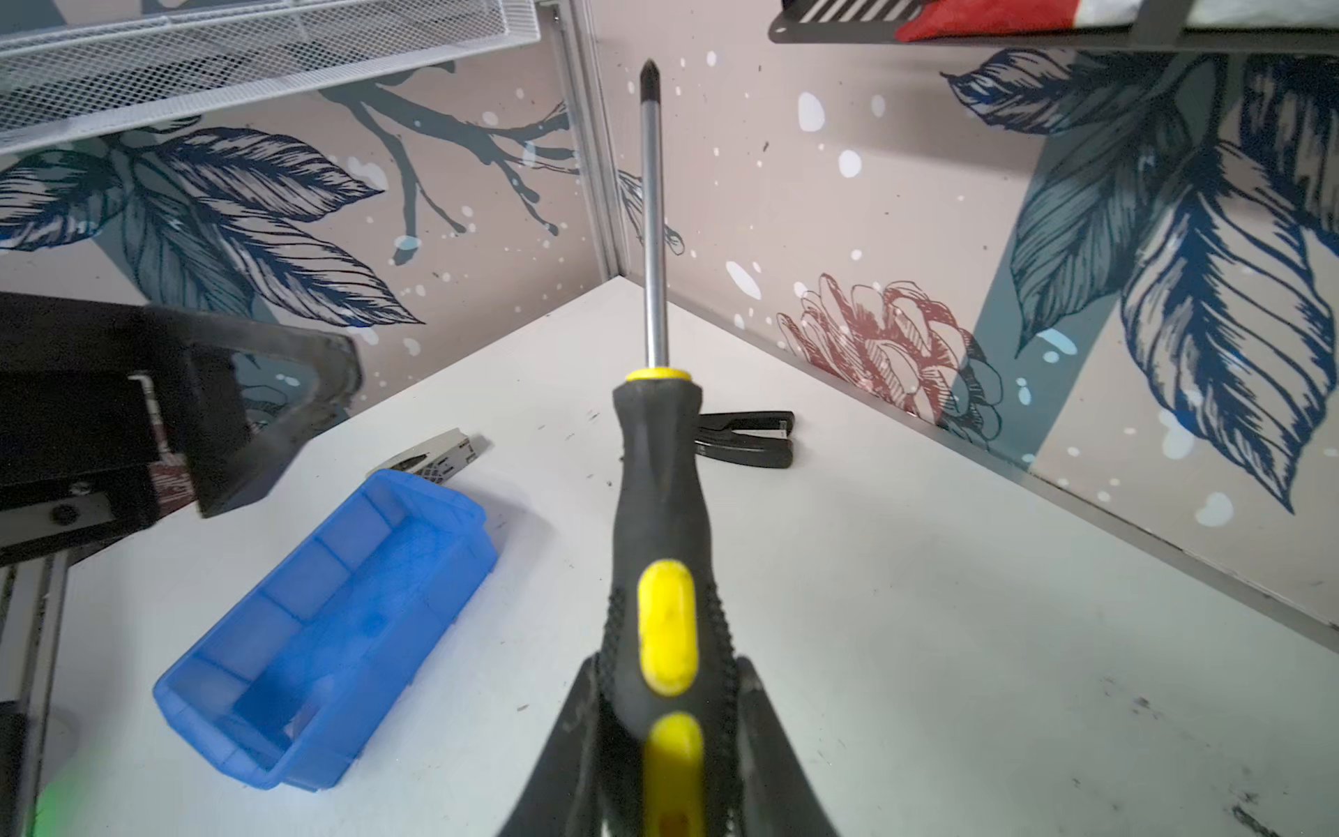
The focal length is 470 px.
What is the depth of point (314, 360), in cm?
13.9
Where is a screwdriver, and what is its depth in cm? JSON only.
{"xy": [655, 471], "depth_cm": 8.7}
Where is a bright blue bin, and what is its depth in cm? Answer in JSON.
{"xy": [217, 728], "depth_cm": 29.3}
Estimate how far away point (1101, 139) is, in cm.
31.9
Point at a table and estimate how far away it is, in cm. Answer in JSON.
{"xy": [941, 579], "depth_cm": 36.7}
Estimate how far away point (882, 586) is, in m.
0.368
